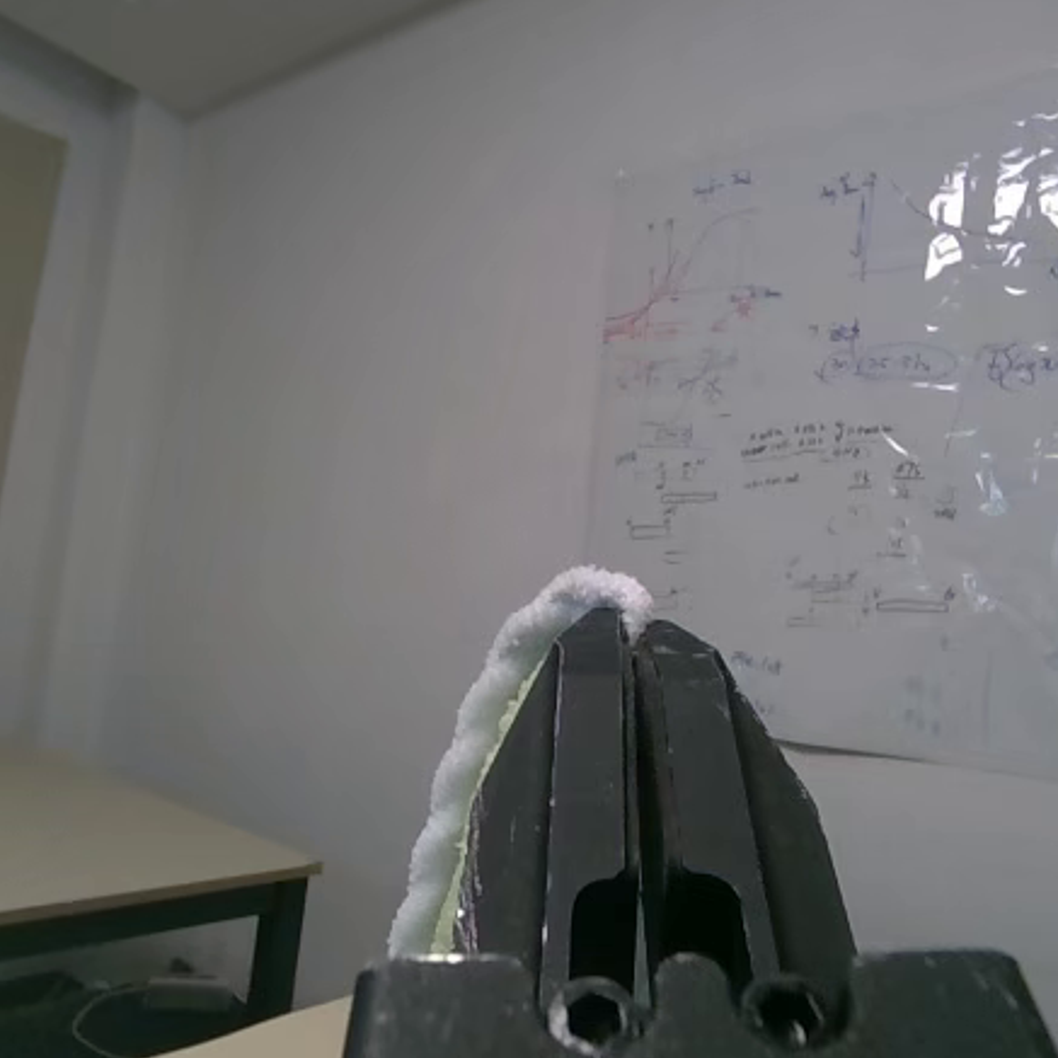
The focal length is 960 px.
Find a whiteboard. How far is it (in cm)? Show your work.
Location: (955, 427)
Edge pixels: (951, 107), (951, 761)
Size in the image = 761 − 107 = 654 px
Physical size ≈ 74.2 cm
Distance from the camera = focal length × physical size ÷ size in the image = 960 × 74.2 ÷ 654 = 108.9 cm
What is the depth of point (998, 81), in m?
1.057
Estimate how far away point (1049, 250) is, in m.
1.007
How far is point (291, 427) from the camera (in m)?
1.814
